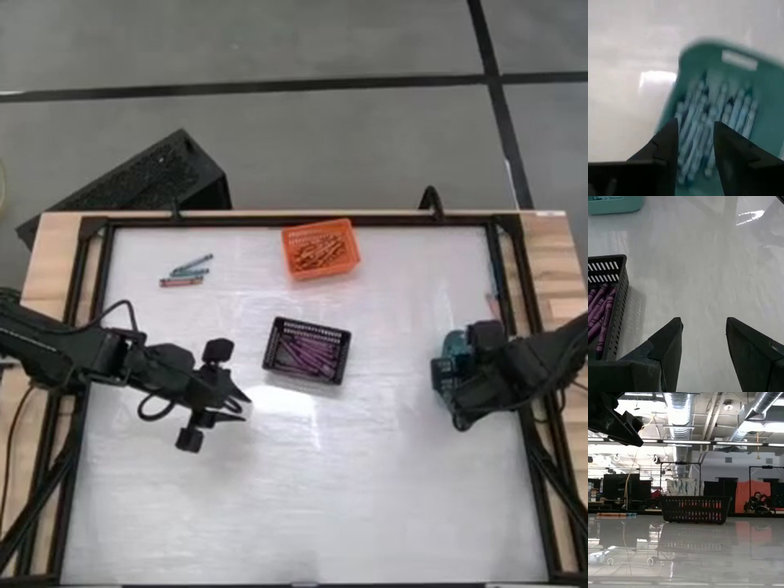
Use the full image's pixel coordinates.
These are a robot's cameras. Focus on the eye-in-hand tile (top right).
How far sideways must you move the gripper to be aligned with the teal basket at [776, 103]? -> 81 mm to the right
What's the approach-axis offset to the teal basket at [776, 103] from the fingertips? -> about 59 mm
